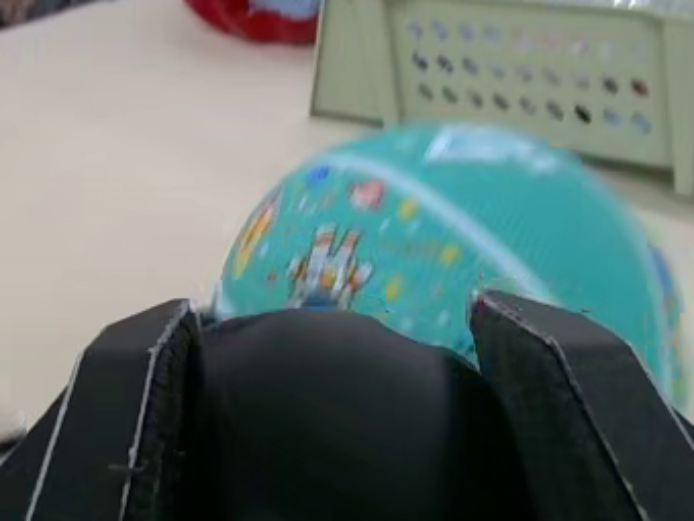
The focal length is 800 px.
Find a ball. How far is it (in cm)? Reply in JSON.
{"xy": [411, 219], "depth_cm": 24.5}
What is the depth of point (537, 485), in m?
0.073
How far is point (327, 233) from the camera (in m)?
0.257
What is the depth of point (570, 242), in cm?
23.9
